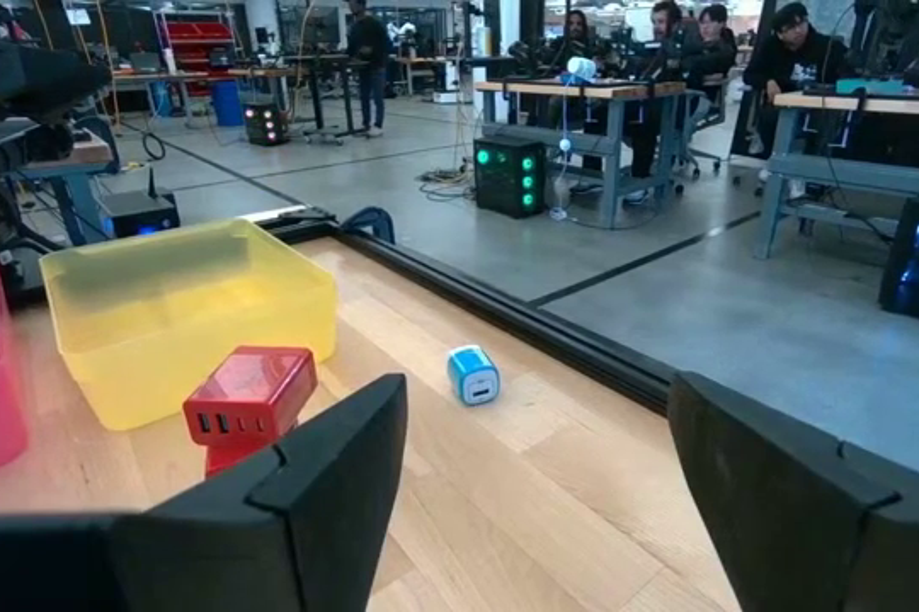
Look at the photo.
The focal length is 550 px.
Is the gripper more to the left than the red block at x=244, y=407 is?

no

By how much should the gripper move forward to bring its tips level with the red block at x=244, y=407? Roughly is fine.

around 13 centimeters

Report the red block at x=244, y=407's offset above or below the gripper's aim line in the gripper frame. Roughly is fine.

8 centimeters down

